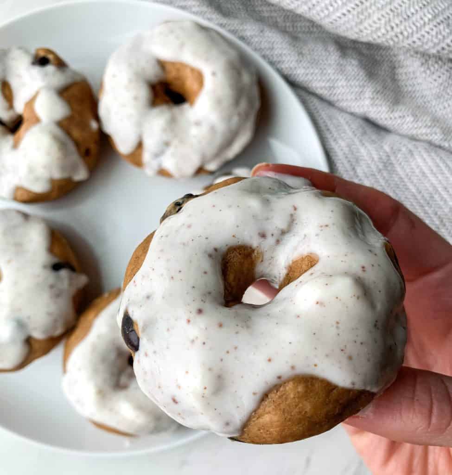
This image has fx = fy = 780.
Can I get the width of the glazed donut @ (270, 339)? Give it in m.
Best guess: 0.075 metres.
